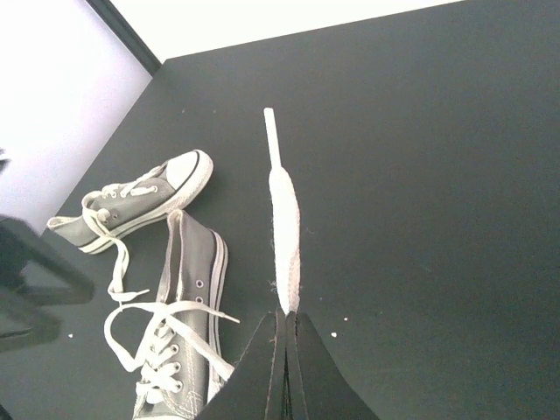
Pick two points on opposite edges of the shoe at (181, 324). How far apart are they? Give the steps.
Physical size ~ 17.2 cm
Edge pixels: (136, 400), (226, 250)
Apparent size = sqrt((226 - 136)**2 + (400 - 250)**2) = 175 px
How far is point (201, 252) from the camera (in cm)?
37.4
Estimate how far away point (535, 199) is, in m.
0.291
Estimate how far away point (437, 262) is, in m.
0.300
